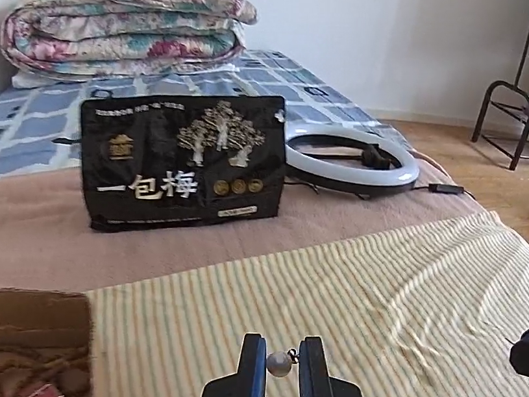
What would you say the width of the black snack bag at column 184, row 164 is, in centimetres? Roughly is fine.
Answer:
Approximately 15 cm.
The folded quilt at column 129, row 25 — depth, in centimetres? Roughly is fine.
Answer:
It's roughly 94 cm from the lens.
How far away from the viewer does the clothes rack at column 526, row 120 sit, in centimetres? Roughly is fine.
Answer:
The clothes rack at column 526, row 120 sits about 158 cm away.
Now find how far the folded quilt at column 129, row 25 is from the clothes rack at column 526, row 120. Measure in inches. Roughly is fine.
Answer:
Roughly 68 in.
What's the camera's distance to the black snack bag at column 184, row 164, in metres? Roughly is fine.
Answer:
Roughly 0.43 m.
